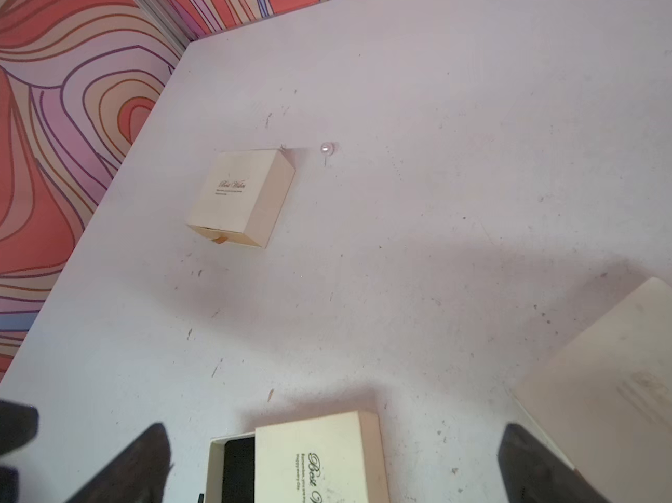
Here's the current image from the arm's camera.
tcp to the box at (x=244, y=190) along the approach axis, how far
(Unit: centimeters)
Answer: 28.6 centimeters
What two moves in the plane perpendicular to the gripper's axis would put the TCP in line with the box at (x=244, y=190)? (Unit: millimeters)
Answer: left by 95 millimeters, down by 27 millimeters
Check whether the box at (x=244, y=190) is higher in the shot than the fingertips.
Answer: yes
